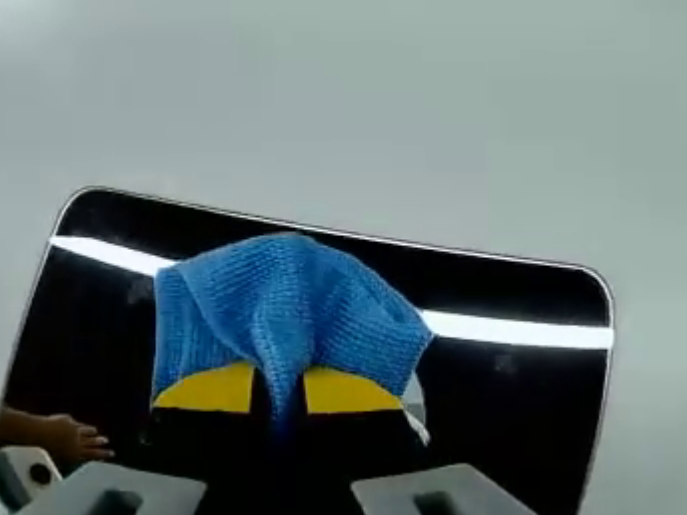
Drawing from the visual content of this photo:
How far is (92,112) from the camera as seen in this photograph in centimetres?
17.5

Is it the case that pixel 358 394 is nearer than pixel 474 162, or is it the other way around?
pixel 358 394

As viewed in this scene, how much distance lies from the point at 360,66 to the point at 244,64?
0.055 meters

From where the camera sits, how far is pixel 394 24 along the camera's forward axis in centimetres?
18.0

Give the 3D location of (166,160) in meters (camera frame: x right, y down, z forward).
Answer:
(-0.075, -0.040, 0.164)

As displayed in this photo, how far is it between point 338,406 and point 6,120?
0.240m

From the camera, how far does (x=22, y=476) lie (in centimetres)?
12.2

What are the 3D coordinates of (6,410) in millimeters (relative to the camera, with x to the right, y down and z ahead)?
(-137, 76, 130)

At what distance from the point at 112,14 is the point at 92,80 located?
56 mm

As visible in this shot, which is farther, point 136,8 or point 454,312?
point 136,8

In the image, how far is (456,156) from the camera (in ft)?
0.521

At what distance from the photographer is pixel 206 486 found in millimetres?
63

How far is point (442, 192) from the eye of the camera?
0.507 feet

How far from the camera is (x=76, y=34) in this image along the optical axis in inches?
7.64

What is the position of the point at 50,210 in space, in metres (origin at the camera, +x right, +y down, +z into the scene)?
(-0.135, -0.017, 0.160)

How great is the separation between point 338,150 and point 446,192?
0.045m

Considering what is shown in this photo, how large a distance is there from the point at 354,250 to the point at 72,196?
12.6 centimetres

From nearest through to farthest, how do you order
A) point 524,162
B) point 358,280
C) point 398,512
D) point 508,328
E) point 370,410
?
point 398,512
point 370,410
point 358,280
point 508,328
point 524,162

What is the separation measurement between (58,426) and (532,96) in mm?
241

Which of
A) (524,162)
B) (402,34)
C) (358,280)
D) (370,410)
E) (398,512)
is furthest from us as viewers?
(402,34)

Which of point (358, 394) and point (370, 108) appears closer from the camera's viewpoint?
point (358, 394)

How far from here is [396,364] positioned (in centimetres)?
11.2

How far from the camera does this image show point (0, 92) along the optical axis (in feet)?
0.611
